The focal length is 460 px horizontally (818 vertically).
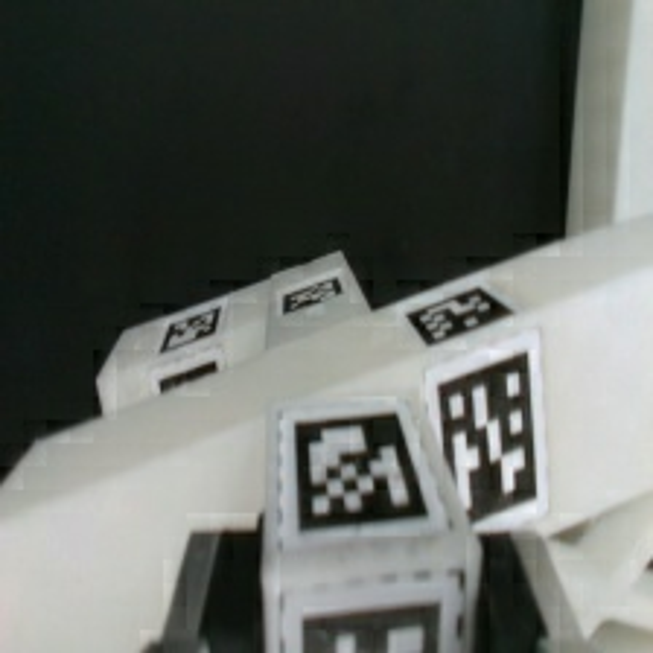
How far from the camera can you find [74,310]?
7.20 inches

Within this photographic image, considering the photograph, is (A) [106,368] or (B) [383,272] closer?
(A) [106,368]

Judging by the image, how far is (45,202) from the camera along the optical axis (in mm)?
177

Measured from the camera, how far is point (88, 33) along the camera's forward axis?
0.172 meters

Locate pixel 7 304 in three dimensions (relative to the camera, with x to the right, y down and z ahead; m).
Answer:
(-0.127, -0.004, 0.180)

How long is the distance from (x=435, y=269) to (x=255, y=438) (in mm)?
121

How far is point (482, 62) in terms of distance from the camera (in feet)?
0.611

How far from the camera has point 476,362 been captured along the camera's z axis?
0.099 meters

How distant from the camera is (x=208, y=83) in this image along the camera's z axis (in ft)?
0.583

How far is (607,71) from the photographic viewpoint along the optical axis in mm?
174

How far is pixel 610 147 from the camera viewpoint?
0.173 metres

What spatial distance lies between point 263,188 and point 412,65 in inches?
2.57

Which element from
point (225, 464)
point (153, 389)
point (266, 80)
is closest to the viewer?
point (225, 464)

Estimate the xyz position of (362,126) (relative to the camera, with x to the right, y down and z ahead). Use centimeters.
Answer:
(1.3, -4.4, 18.5)

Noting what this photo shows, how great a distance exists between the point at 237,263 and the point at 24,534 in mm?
106

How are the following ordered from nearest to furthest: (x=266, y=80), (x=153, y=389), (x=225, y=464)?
(x=225, y=464)
(x=153, y=389)
(x=266, y=80)

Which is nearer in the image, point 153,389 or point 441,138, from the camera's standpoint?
point 153,389

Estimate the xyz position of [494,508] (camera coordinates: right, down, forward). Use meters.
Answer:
(0.036, 0.024, 0.103)

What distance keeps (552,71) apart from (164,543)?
17.8 cm

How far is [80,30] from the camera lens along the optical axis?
17.1 cm

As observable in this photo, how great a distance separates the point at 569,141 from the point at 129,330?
0.597ft

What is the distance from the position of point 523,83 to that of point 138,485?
169 mm
